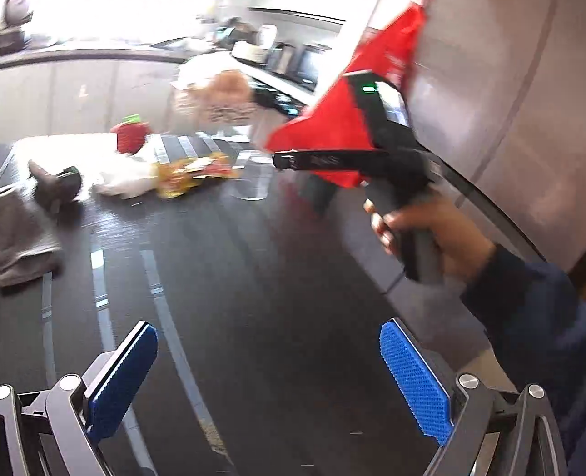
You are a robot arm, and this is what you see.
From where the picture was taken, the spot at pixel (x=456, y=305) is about 0.74 m away.
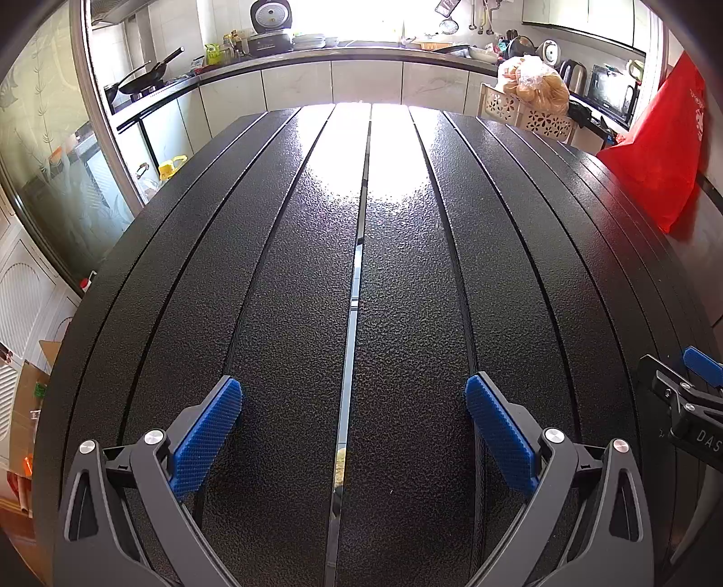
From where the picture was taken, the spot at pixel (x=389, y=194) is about 0.20 m away.
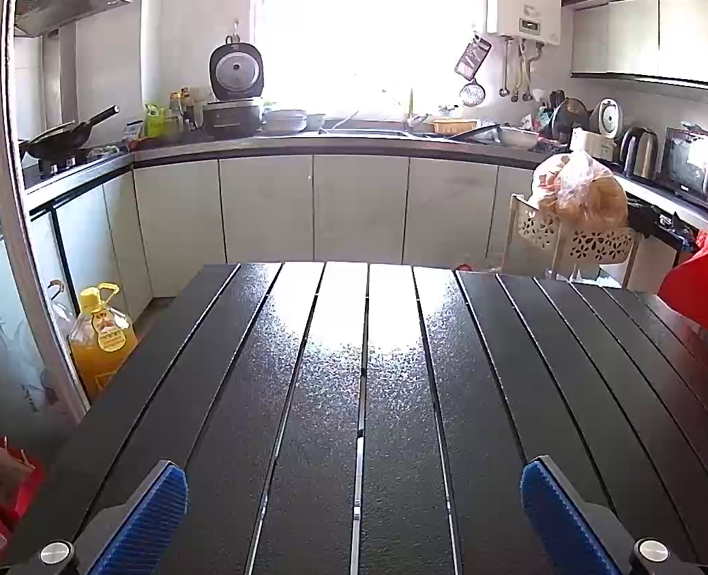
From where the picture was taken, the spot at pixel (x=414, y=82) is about 2.02 m away.
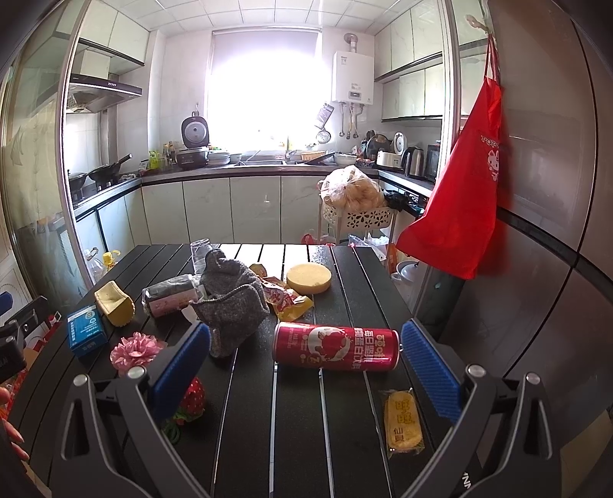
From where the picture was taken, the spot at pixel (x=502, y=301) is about 0.60 m away.
